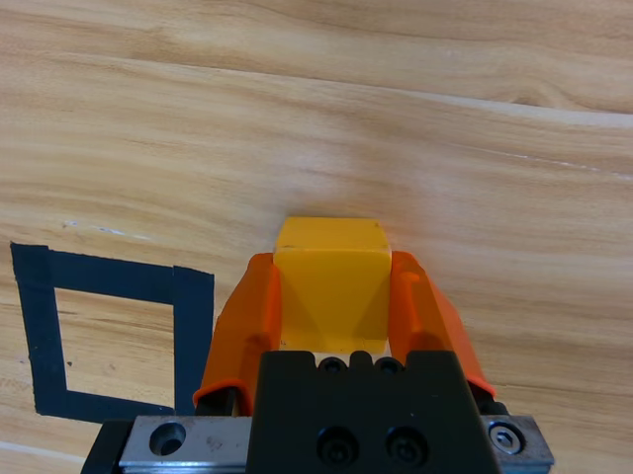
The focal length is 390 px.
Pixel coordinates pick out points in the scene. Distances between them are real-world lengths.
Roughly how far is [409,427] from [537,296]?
0.411 feet

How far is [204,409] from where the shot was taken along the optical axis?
0.281 ft

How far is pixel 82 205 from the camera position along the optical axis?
0.17 metres

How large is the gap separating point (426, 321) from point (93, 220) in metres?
0.15

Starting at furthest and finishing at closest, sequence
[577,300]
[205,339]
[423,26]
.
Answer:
[205,339] > [577,300] > [423,26]

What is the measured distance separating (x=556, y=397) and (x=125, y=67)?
0.24 metres

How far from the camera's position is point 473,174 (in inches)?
5.97

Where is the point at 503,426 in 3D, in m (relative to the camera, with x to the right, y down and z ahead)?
(0.039, 0.037, 0.079)

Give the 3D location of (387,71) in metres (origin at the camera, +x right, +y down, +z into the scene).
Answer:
(0.026, -0.065, 0.144)

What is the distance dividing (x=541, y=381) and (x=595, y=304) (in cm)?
4.3

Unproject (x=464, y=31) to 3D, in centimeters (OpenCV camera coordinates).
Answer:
(5.3, -7.6, 13.7)

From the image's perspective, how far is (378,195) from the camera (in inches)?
6.24

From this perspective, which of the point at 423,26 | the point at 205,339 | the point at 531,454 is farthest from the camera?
the point at 205,339

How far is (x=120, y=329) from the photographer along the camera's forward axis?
194mm

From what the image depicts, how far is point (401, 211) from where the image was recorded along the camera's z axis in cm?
15.9

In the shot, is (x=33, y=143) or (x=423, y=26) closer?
(x=423, y=26)

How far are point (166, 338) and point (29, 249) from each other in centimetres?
7.9

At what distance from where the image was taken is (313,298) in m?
0.14

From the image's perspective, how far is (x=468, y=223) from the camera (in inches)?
6.22

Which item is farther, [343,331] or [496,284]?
[496,284]

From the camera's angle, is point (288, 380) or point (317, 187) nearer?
point (288, 380)

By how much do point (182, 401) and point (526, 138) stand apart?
0.20 metres

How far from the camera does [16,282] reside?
193mm
